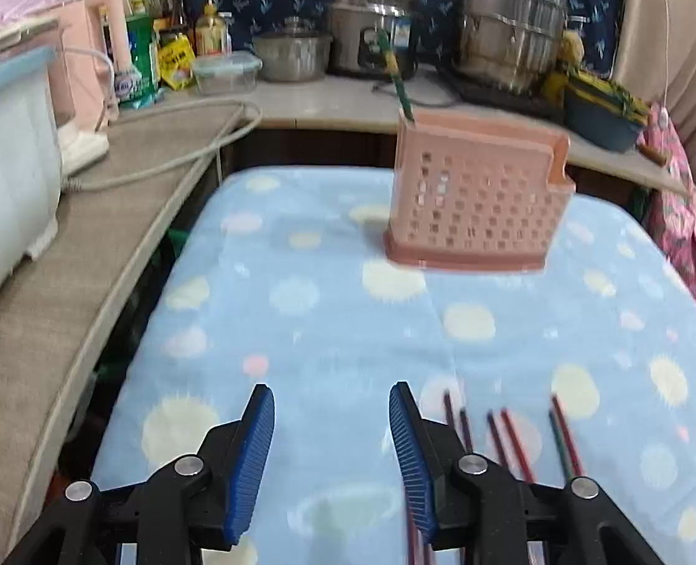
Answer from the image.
How much farther from the camera is point (31, 163) than point (201, 497), in centimeters? Just the number.
=> 14.6
Is point (642, 363) out past 10 centimetres from the camera? (Y/N)
=> Y.
How far off is point (121, 124) from whoever took this picture, in centimeters? Just the number.
=> 51.1
Estimate the distance between the camera and point (349, 544). [centimeters] Just the number.
=> 19.2
Which of the two, point (134, 450) or point (215, 315), is further from the camera?
=> point (215, 315)
